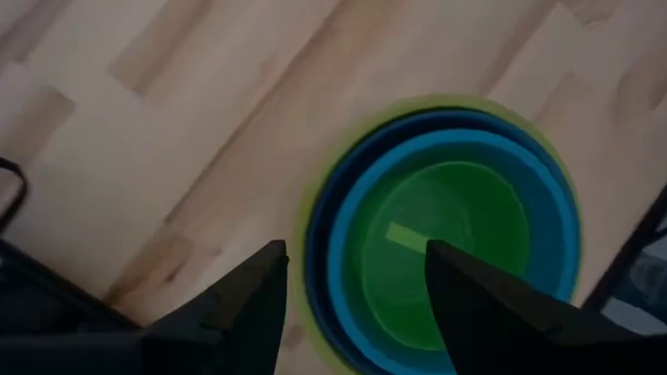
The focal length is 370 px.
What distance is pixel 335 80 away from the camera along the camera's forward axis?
0.283 metres

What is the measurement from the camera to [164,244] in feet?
0.867

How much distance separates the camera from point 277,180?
0.279m

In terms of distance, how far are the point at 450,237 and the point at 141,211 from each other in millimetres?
222

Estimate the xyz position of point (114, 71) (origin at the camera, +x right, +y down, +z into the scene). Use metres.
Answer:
(-0.149, -0.079, 0.250)

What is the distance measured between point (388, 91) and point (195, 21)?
150 millimetres

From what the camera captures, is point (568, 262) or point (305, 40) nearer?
point (568, 262)

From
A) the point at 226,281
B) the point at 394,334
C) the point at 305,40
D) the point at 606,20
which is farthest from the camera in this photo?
the point at 606,20

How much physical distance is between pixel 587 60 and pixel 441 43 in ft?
0.470

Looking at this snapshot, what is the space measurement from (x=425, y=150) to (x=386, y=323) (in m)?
0.109

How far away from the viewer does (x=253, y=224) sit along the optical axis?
27.7 cm

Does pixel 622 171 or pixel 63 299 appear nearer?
pixel 63 299

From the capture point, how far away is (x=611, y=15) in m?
0.335

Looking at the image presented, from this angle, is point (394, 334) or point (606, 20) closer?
point (394, 334)

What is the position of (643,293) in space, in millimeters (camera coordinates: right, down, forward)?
(295, 101, 354)

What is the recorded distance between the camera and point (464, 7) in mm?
303

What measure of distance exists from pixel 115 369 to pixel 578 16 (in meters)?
0.412

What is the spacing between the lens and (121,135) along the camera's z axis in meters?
0.253

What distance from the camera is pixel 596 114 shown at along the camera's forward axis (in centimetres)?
33.8

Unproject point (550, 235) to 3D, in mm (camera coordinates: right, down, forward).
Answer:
(136, 30, 233)

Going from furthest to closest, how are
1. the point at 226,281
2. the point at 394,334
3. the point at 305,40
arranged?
the point at 305,40, the point at 394,334, the point at 226,281

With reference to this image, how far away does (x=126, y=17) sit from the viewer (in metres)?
0.249

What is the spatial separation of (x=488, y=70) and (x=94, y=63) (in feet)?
0.976
